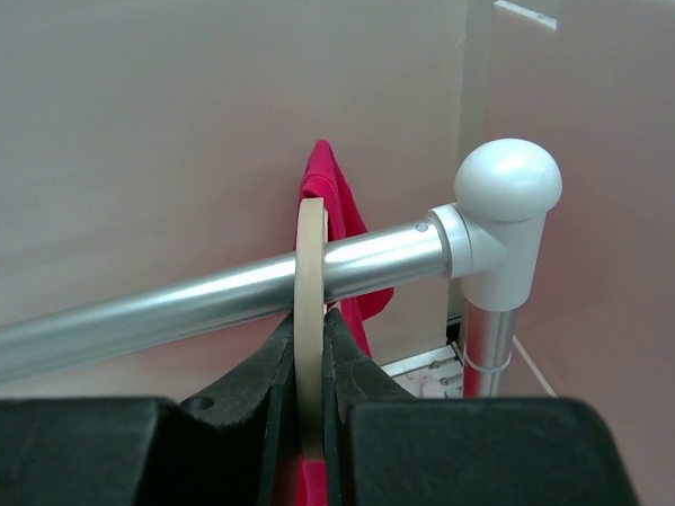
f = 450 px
[INFO] front-most of the point at (595,101), the metal rail at (194,298): The metal rail at (194,298).
[INFO] the white knob at (507,179) z distance from camera: 12.8 cm.
[INFO] range to the point at (384,212): 50.2 cm.
[INFO] the point at (349,96) observed depth: 40.6 cm.
[INFO] estimated 3D distance, the white knob at (507,179) to the metal rail at (194,298): 9.9 cm.
